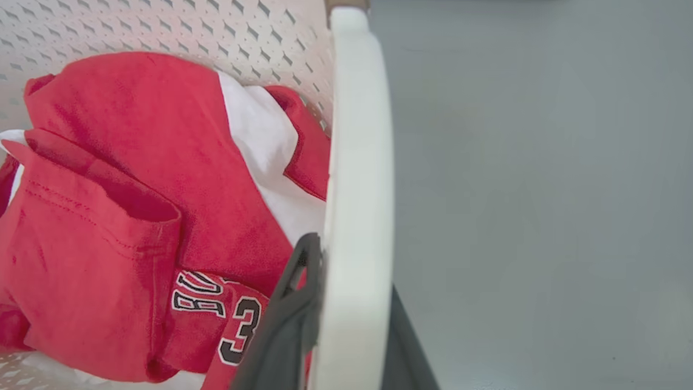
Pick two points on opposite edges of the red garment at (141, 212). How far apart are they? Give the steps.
True size ~ 14.5 cm
Edges: (81, 370), (198, 66)
Size in pixels = sqrt((198 - 81)**2 + (370 - 66)**2) = 326 px
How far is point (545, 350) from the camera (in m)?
0.34
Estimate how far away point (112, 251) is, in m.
0.15
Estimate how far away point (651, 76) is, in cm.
37.7
